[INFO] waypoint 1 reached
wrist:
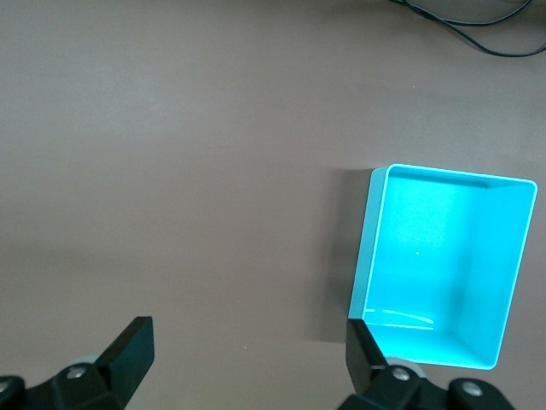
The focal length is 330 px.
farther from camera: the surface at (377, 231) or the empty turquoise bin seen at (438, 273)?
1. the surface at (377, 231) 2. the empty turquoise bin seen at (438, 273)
2.
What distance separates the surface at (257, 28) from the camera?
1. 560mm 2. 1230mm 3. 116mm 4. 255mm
1.
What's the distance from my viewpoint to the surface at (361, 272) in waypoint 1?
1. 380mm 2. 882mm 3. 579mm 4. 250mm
3.
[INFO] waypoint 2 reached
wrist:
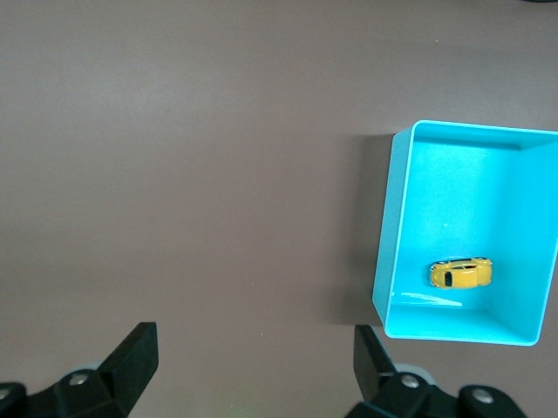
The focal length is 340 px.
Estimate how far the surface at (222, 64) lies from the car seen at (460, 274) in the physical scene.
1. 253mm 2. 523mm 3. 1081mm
2.
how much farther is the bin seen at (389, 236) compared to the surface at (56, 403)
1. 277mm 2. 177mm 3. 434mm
3.
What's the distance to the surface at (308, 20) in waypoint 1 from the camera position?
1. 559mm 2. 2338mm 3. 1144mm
1.
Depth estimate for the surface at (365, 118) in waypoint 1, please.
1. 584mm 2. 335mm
1.
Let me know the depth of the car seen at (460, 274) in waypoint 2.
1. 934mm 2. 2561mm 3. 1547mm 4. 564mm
4.
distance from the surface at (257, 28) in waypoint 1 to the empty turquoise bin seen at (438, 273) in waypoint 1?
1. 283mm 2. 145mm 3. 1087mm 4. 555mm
4.
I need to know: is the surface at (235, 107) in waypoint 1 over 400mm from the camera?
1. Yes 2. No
1.
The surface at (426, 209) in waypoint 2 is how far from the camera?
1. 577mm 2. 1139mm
1.
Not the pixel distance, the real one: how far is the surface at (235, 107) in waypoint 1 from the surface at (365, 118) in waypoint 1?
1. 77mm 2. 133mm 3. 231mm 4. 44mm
3.
